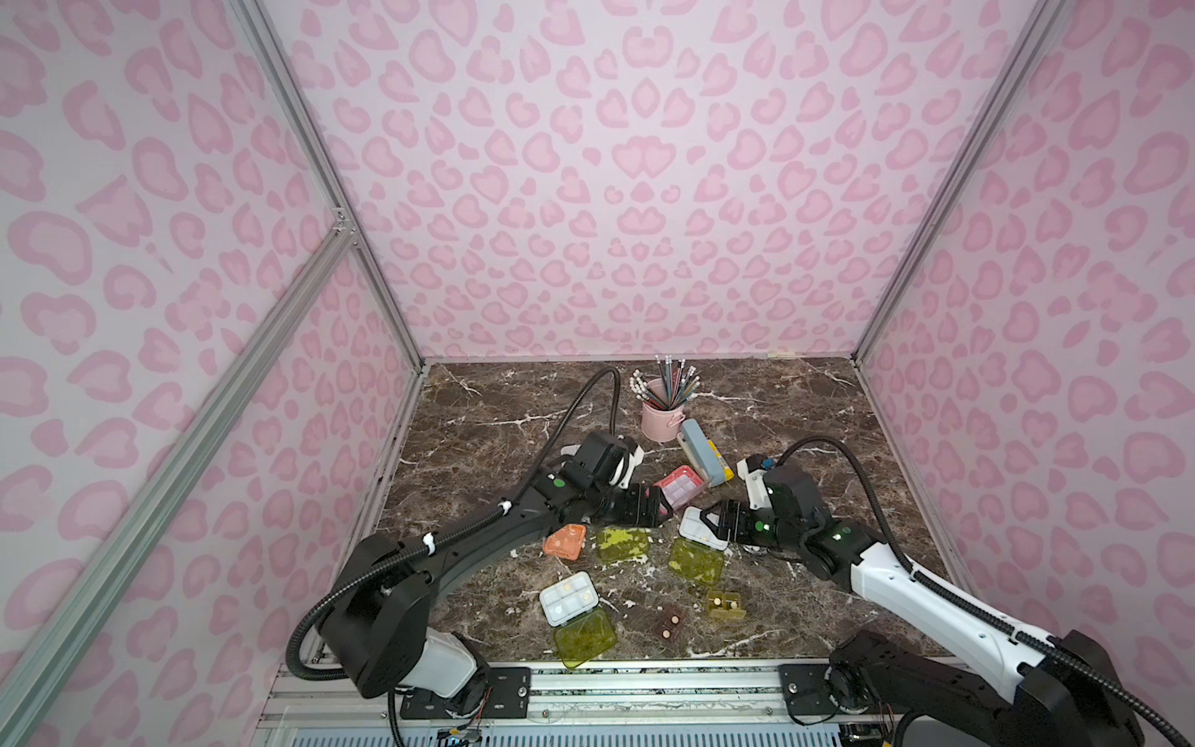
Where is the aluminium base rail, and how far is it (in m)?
(724, 693), 0.764 m
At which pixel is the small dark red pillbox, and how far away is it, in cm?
(671, 621), 81.7 cm
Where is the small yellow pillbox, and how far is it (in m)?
(726, 606), 0.824 m
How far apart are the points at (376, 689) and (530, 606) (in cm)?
42.6
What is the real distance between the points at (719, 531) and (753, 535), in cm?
5.1
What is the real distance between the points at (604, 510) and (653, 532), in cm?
27.1
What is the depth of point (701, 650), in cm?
79.5
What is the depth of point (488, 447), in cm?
106.3
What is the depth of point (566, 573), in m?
0.877
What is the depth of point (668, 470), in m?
1.019
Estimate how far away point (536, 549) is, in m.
0.905
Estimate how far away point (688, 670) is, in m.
0.784
